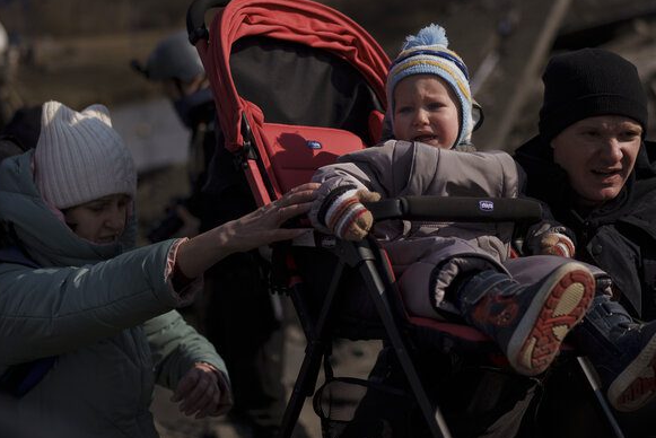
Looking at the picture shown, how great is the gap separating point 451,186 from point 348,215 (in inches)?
19.1

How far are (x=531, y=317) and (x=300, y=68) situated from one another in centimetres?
174

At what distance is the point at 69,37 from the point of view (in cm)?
4713

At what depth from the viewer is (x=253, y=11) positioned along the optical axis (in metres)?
3.67

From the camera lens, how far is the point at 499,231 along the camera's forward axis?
284 cm

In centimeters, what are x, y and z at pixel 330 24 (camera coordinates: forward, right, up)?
(389, 1, 73)

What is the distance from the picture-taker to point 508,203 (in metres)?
2.59

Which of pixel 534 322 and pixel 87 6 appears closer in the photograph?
pixel 534 322

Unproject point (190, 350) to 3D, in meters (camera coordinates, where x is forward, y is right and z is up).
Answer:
(2.86, -0.38, -0.36)

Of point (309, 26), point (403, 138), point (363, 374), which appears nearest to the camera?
point (403, 138)

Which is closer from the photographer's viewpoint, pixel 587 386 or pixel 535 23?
pixel 587 386

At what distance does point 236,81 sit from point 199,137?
1121mm

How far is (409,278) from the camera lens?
106 inches

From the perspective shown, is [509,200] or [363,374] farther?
[363,374]

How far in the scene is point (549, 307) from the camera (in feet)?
7.45

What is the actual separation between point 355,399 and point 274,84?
4.46ft

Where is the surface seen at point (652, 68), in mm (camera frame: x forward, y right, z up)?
(11585, 3520, 1643)

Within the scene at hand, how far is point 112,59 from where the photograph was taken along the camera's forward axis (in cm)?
3893

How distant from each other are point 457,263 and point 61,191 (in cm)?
100

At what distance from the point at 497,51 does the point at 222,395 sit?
870 cm

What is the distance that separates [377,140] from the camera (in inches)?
145

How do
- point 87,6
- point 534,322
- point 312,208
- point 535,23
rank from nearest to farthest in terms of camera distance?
1. point 534,322
2. point 312,208
3. point 535,23
4. point 87,6

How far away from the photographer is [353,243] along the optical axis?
2.61m
